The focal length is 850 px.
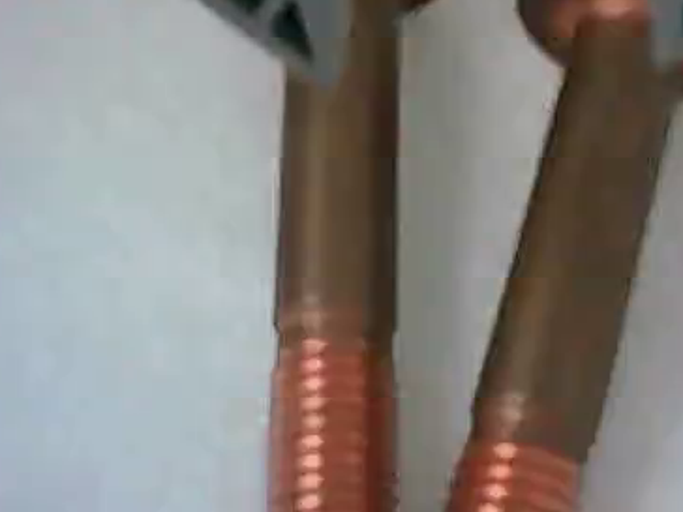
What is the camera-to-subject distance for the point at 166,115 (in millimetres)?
155

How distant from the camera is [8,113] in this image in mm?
151

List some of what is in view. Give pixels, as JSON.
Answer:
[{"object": "bolts", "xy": [334, 332]}]

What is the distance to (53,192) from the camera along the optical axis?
0.530ft

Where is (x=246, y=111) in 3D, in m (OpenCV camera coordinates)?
(-0.017, -0.027, 0.156)

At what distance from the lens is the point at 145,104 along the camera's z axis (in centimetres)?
15.3

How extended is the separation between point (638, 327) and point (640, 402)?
0.053 ft

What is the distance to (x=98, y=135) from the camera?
156mm

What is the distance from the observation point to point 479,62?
0.509 feet

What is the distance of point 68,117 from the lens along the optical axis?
0.501 feet

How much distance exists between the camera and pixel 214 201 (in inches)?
6.56

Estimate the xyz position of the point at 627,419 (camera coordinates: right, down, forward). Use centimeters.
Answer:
(6.2, 3.5, 18.9)
